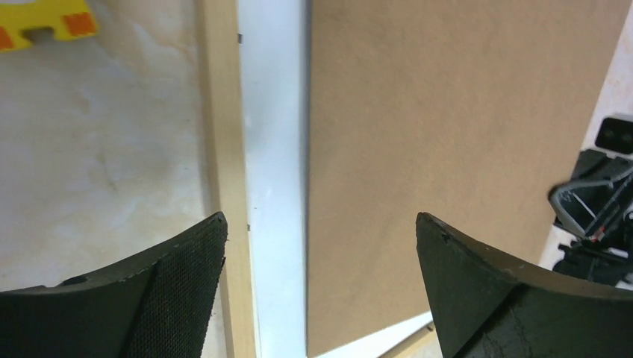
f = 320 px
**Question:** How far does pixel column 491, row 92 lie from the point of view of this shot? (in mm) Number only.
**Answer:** 245

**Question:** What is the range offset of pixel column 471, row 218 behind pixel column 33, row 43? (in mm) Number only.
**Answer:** 172

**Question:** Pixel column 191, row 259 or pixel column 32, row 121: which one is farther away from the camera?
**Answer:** pixel column 32, row 121

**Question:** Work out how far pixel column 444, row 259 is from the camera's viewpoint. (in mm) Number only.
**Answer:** 113

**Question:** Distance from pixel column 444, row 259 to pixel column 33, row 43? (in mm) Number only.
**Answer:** 172

